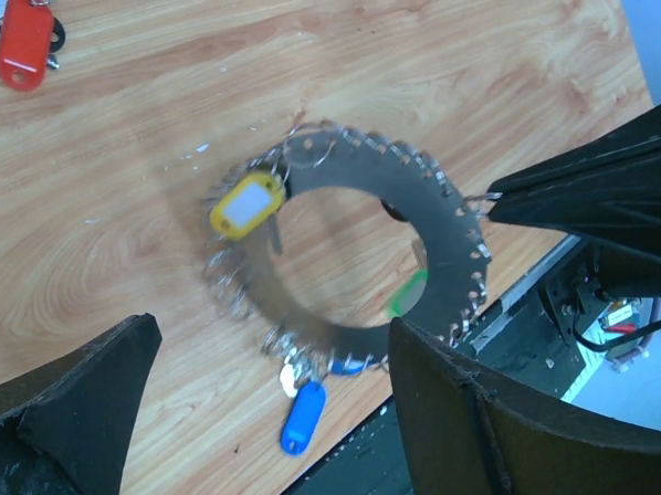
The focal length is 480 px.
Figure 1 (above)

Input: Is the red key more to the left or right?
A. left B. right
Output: A
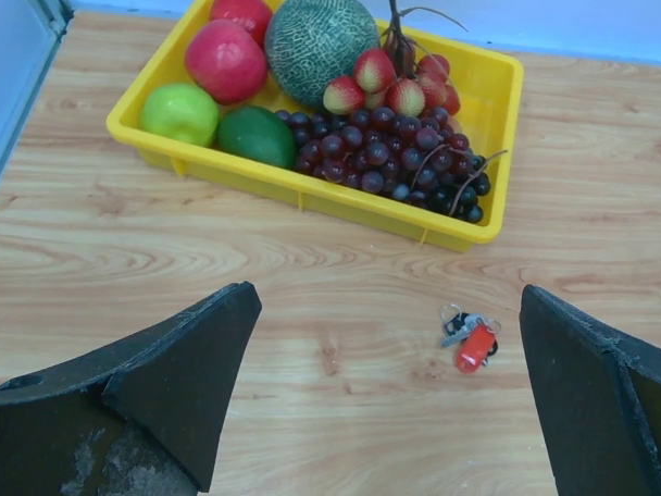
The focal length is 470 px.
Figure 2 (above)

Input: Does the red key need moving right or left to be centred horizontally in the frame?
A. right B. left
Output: B
